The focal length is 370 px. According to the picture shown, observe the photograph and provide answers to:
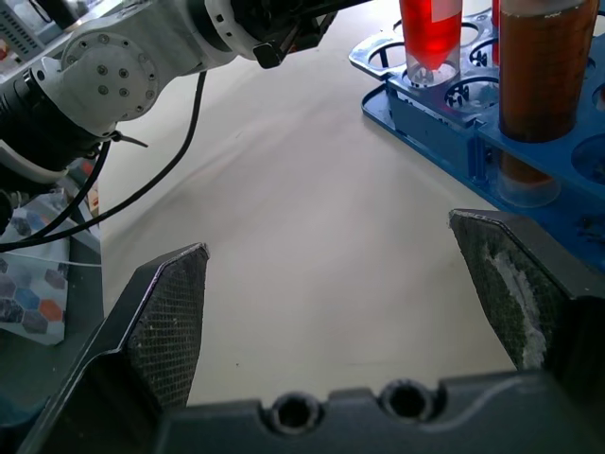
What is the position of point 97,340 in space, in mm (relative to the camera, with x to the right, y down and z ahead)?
(-33, 19, 60)

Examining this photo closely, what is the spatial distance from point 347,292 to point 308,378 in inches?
1.82

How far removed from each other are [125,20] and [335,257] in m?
0.179

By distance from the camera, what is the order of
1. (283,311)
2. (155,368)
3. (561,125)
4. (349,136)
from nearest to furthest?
(155,368) < (561,125) < (283,311) < (349,136)

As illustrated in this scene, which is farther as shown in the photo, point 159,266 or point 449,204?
point 449,204

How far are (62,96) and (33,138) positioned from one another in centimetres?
3.5

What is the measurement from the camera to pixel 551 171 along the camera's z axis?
139 millimetres

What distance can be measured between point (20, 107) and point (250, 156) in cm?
14.9

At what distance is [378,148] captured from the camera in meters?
0.251

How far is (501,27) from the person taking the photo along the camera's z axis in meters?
0.128

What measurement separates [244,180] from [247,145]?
0.139ft

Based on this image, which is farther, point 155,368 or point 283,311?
point 283,311

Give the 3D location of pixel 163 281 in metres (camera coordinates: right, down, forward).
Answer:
(-0.027, 0.011, 0.074)

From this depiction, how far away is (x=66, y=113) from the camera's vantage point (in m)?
0.232

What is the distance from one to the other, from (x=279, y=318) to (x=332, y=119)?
16.6 cm

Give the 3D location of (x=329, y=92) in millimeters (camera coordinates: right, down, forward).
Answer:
(26, -114, 313)

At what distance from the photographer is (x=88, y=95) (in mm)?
226

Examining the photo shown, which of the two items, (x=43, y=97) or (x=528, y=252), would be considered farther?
(x=43, y=97)

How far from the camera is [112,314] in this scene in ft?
0.215

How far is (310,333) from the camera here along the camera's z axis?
180 mm

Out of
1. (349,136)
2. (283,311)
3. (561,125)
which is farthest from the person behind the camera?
(349,136)

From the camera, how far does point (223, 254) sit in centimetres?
23.2

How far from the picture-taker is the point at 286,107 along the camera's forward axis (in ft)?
1.049
